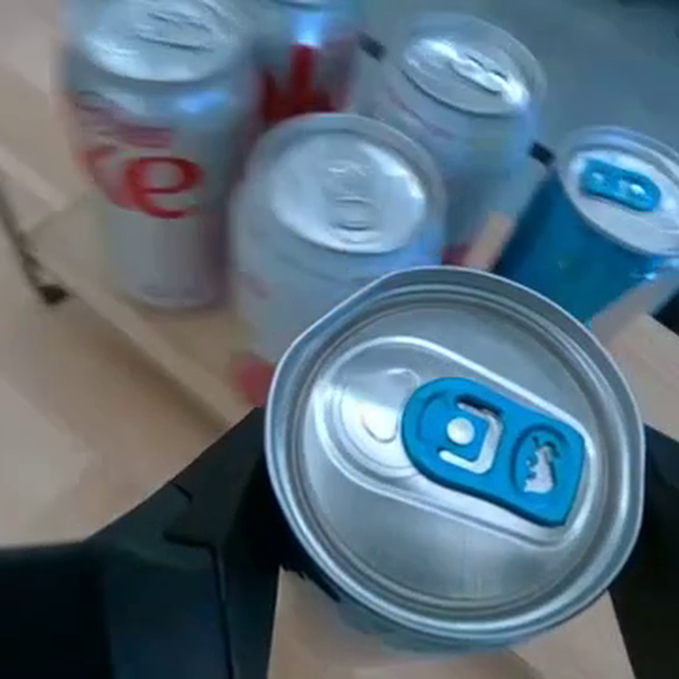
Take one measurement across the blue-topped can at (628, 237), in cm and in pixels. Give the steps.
Real size ≈ 5.0 cm
Endpoints: (541, 184), (678, 268)
Size in the image = √((678 − 541)² + (268 − 184)²) = 161 px
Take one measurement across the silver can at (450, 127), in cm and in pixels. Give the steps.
Real size ≈ 6.0 cm
Endpoints: (382, 83), (516, 171)
Size in the image = √((516 − 382)² + (171 − 83)²) = 160 px
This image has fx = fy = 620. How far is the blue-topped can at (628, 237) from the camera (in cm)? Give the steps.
Depth = focal length × real size ÷ size in the image = 620 × 5.0 ÷ 161 = 19.3 cm
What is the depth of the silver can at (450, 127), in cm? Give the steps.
Depth = focal length × real size ÷ size in the image = 620 × 6.0 ÷ 160 = 23.2 cm
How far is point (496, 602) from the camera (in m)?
0.08
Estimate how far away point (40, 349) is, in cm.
31.9
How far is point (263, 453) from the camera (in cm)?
8.7
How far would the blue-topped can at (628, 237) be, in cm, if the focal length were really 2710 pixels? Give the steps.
Depth = focal length × real size ÷ size in the image = 2710 × 5.0 ÷ 161 = 84.2 cm
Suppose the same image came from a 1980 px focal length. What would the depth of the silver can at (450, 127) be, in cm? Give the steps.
Depth = focal length × real size ÷ size in the image = 1980 × 6.0 ÷ 160 = 74.2 cm
